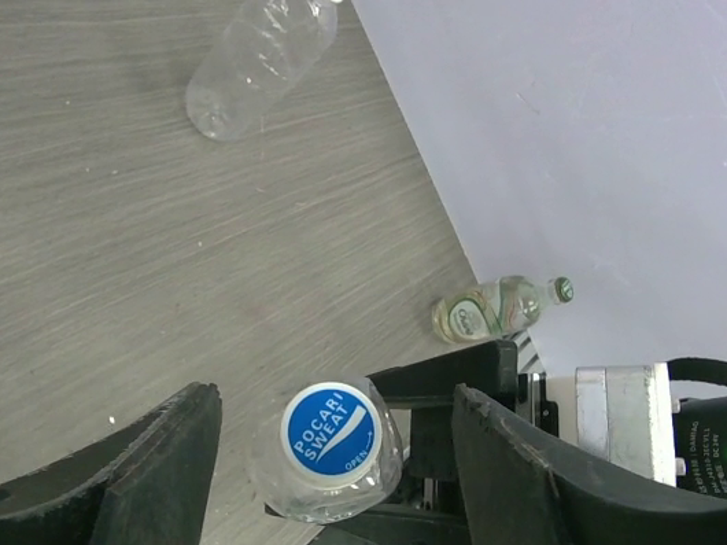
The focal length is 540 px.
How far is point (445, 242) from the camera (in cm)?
72.6
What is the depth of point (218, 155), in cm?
52.1
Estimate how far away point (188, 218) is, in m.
0.486
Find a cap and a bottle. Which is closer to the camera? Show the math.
Cap: pixel (332, 424), depth ~ 15.6 cm
Bottle: pixel (273, 40), depth ~ 41.5 cm
Comparison: 15.6 < 41.5
Closer: cap
